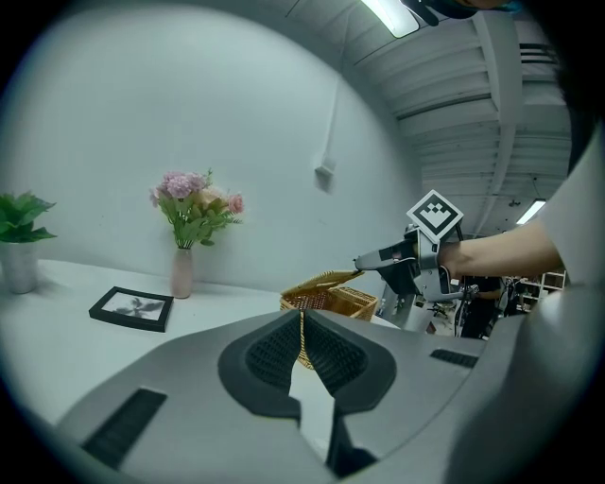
The box at [336, 303]: less than 190 mm from camera?

No.

I'd like the distance from the camera to the point at [278, 179].

The point at [278, 179] lies at roughly 556 mm from the camera.

Which one is deeper in the image, the point at [330, 329] or the point at [410, 147]?

Between the point at [410, 147] and the point at [330, 329], the greater distance from the camera belongs to the point at [410, 147].

